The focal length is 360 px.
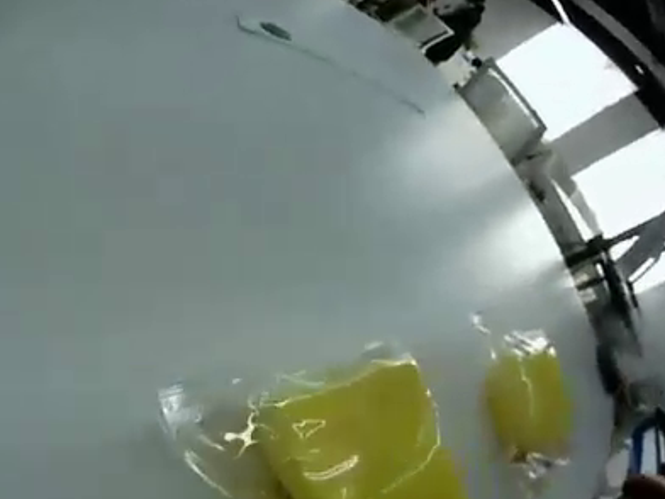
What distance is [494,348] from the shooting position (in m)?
0.240

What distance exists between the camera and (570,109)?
2642 mm

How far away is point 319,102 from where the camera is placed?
9.84 inches

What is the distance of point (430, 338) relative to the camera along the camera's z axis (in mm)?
194

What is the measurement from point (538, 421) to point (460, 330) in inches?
3.44

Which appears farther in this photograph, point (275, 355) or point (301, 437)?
point (275, 355)

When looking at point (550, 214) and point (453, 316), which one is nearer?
point (453, 316)

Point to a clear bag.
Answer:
(362, 447)

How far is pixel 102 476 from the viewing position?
71 mm

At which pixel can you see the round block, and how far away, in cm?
(526, 399), 19.8 cm

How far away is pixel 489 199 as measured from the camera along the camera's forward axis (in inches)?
15.74

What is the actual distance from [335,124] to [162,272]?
0.171 m

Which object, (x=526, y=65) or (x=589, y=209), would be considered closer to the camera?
(x=589, y=209)

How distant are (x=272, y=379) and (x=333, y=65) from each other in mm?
291

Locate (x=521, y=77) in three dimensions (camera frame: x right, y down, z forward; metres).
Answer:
(1.834, -1.876, 2.987)

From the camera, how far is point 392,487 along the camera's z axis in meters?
0.094

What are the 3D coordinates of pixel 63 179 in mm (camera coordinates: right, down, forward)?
(-102, -35, 109)

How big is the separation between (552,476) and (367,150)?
1.031ft

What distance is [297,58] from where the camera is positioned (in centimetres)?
27.2
